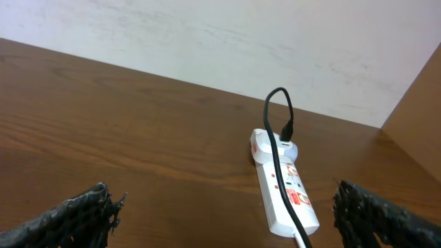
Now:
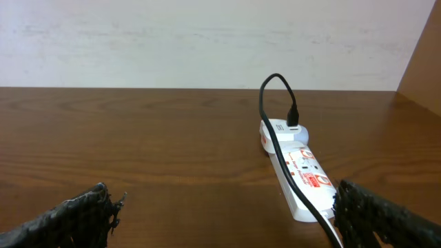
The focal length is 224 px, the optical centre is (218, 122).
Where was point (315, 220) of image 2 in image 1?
[291, 235]
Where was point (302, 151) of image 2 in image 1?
[288, 167]
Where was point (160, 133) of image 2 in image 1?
[152, 120]
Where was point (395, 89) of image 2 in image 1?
[380, 127]
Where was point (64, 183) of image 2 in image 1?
[44, 151]
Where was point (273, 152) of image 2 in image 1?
[262, 162]
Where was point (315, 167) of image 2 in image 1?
[298, 185]
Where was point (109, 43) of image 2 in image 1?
[117, 19]
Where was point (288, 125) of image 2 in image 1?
[280, 139]
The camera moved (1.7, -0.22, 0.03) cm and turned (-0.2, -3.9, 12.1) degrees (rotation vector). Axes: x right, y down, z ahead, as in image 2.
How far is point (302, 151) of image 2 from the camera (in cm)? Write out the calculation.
In image 1: (288, 167)
Lens distortion: small
With the camera's turn undone = (288, 167) rotated by (0.2, 3.9, -12.1) degrees = (313, 150)
Disparity in x = 313 - 302 = 11 px
Pixels from centre = 313 - 218 = 95 px
Depth = (focal length * move right - pixels from centre * move ahead) / disparity = (224 * 1.7 - 95 * 0.03) / 11 = (380.8 - 2.85) / 11 = 377.95 / 11 = 34.4 cm
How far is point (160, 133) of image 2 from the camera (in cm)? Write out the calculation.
In image 1: (152, 120)
Lens distortion: small
With the camera's turn undone = (152, 120) rotated by (0.2, 3.9, -12.1) degrees = (169, 131)
Disparity in x = 169 - 160 = 9 px, too small to triangulate
Estimated depth ≈ 43.0 cm
